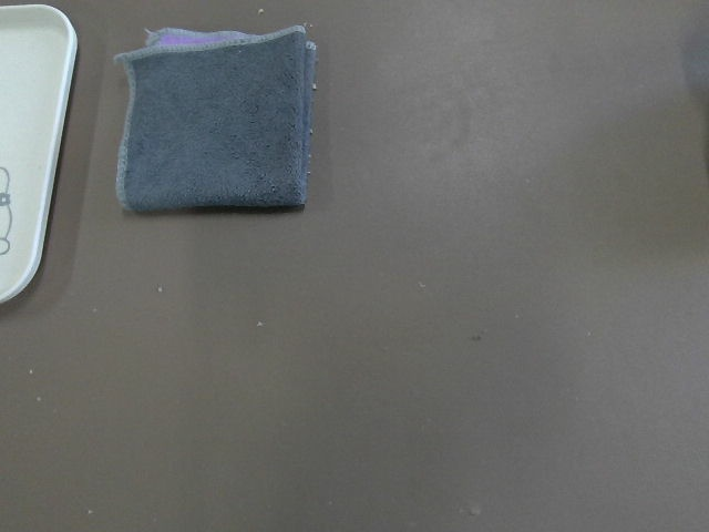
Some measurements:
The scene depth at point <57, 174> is 358 mm.
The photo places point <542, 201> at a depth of 315 mm.
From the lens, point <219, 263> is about 329 mm away.
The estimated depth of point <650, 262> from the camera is 300 mm.
